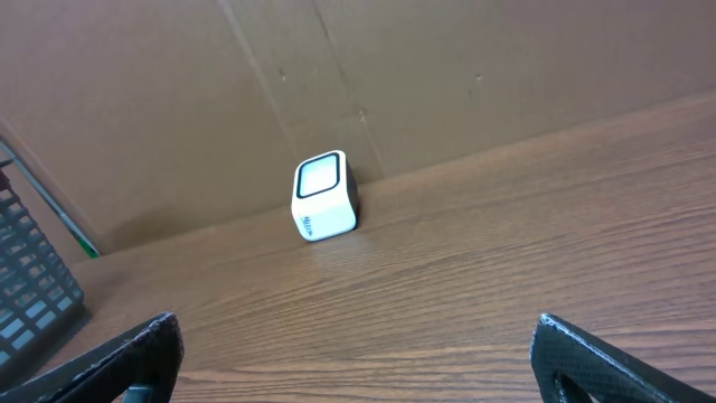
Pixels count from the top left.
The surface at column 584, row 362 or the surface at column 618, row 328, farther from camera?
Answer:
the surface at column 618, row 328
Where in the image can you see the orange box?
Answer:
not found
Tell me whether the surface at column 544, row 365 is closer to the camera than the surface at column 37, row 280.
Answer:
yes
Depth of the brown cardboard wall near column 449, row 67 from the viewer (mm)?
Answer:
544 millimeters
